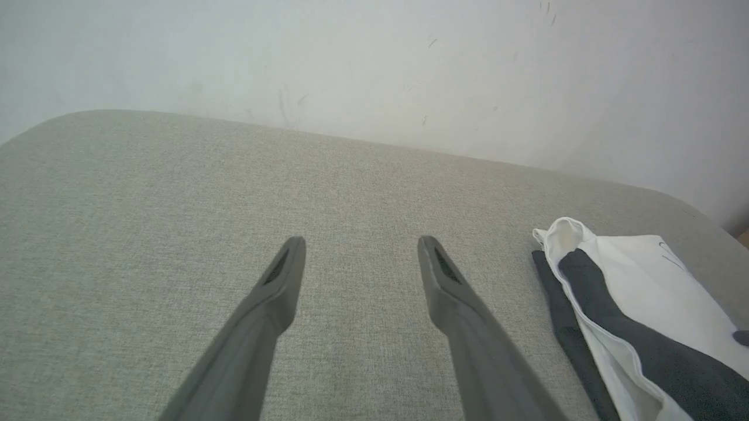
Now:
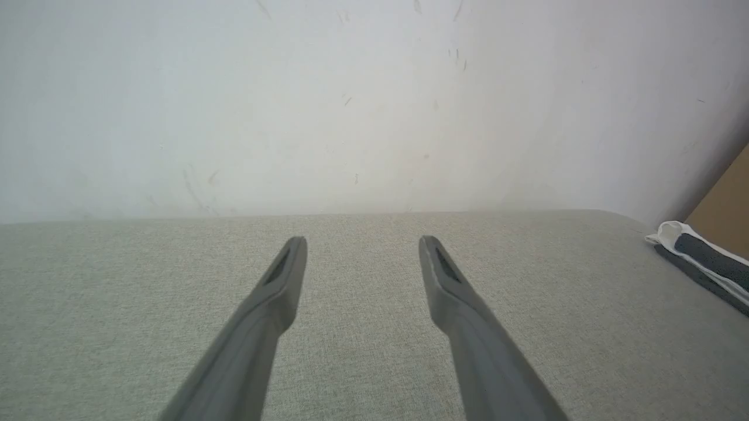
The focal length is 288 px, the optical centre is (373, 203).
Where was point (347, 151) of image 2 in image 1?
[420, 92]
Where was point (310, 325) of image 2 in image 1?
[387, 212]
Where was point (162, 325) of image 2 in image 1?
[283, 191]
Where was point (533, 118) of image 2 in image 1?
[611, 86]
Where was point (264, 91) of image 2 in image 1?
[359, 25]
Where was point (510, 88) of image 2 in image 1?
[595, 51]
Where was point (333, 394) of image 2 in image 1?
[404, 253]
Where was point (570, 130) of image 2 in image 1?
[648, 106]
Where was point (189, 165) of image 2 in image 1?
[284, 86]
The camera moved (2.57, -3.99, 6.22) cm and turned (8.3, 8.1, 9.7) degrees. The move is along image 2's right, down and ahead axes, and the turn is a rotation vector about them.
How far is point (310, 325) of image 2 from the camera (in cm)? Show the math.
Match in image 1: (387, 212)
Lens distortion: small
Corrected for the turn = (387, 212) rotated by (-8.3, -8.1, -9.7) degrees = (351, 255)
Disparity in y = 255 - 325 = -70 px
Pixels from centre = 255 - 203 = 52 px
Depth = (focal length * move down - pixels from centre * move ahead) / disparity = (288 * (-3.99) - 52 * 6.22) / (-70) = (-1149.12 - 323.44) / (-70) = -1472.56 / (-70) = 21.0 cm
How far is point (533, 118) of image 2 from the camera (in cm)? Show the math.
Match in image 1: (611, 86)
Lens distortion: too large to triangulate
Depth ~ 53.2 cm
